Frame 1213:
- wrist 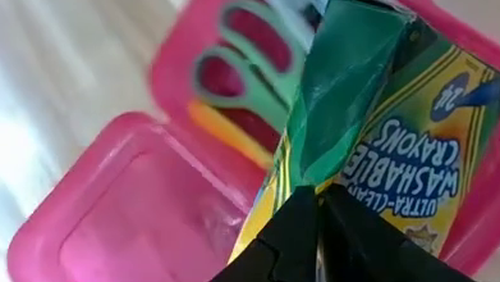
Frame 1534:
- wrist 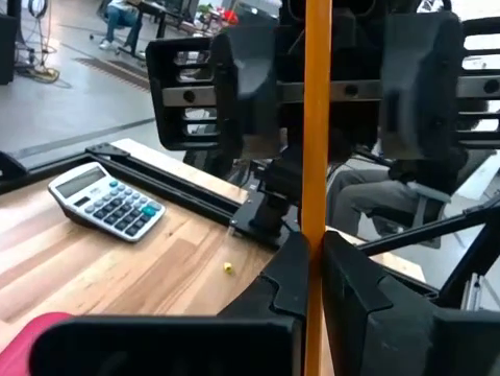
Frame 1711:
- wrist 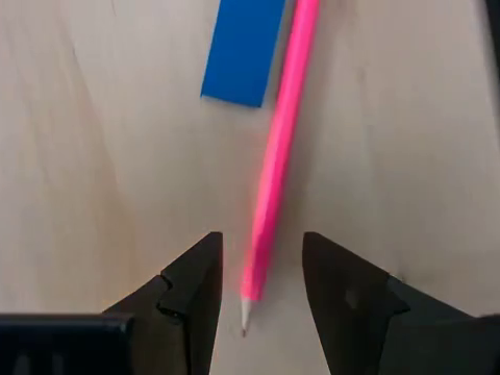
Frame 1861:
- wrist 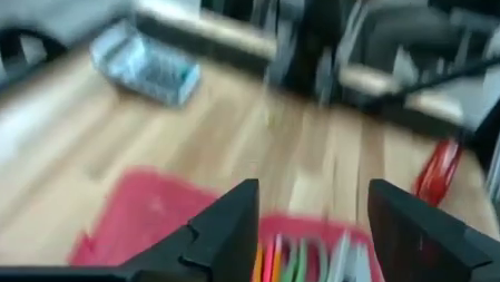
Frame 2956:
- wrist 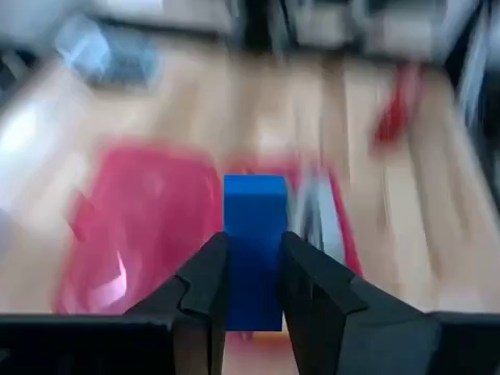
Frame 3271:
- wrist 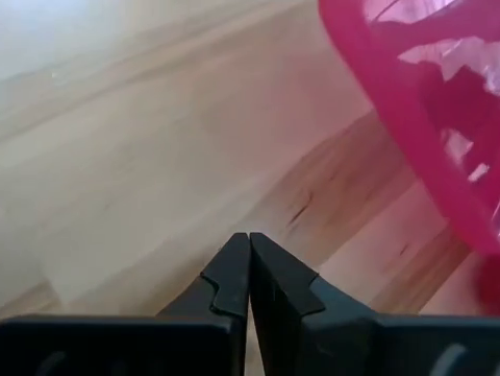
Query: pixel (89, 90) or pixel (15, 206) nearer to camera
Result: Pixel (15, 206)
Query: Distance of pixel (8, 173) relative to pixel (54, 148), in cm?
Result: 1.9cm
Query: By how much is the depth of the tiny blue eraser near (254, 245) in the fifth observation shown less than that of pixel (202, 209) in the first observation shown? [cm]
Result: 20.5cm
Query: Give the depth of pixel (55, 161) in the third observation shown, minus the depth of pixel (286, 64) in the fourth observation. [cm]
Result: -57.4cm
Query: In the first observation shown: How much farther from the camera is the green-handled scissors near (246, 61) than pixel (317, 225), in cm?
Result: 19.1cm
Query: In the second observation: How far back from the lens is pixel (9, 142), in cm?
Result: 244.1cm
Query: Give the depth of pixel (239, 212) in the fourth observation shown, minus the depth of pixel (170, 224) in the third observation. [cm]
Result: -4.1cm
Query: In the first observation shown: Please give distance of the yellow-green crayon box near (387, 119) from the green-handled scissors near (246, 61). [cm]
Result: 17.7cm
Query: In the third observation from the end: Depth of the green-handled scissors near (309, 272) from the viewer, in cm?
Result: 39.5cm
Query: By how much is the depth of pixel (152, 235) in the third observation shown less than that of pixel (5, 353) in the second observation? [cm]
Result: 14.7cm
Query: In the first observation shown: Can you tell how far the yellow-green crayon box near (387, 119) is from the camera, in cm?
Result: 10.8cm
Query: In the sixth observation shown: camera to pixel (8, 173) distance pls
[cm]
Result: 11.7cm
